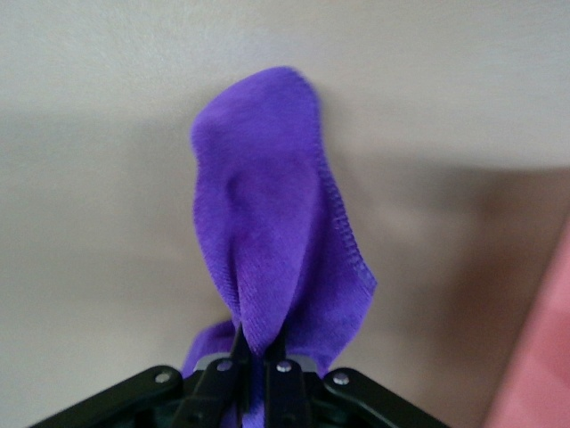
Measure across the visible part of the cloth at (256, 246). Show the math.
Actual size ≈ 7.9 cm
Opposite edges: (201, 244), (358, 250)
Size in pixels = √((358 - 201)² + (250 - 244)²) = 157 px
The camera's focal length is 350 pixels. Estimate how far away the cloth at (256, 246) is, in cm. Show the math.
Depth = focal length × actual size / size in pixels = 350 × 7.9 / 157 = 17.6 cm
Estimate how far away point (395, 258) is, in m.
0.207
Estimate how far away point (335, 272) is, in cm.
17.4
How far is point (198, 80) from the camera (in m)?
0.180
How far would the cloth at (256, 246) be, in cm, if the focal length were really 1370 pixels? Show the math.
Depth = focal length × actual size / size in pixels = 1370 × 7.9 / 157 = 68.9 cm
